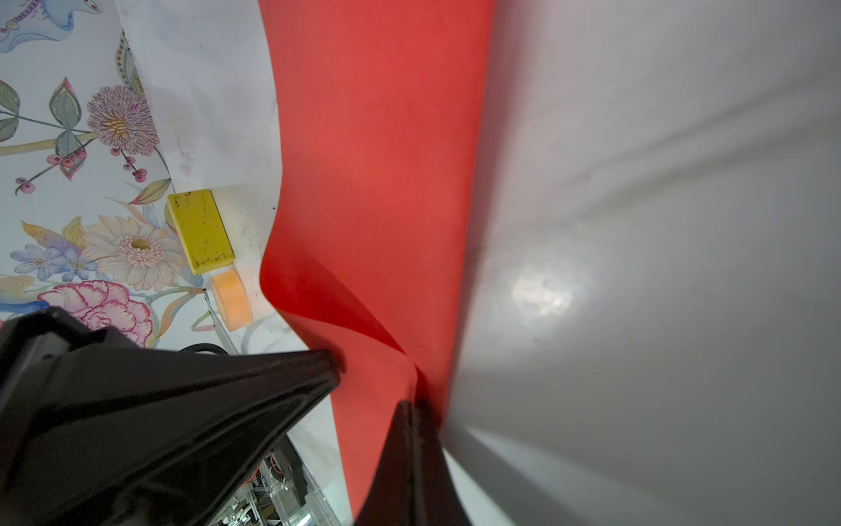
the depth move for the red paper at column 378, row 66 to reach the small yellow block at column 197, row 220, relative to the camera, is farther
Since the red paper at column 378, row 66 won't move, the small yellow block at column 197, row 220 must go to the right in the image to meet it.
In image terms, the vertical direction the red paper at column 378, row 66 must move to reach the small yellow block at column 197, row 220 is down.
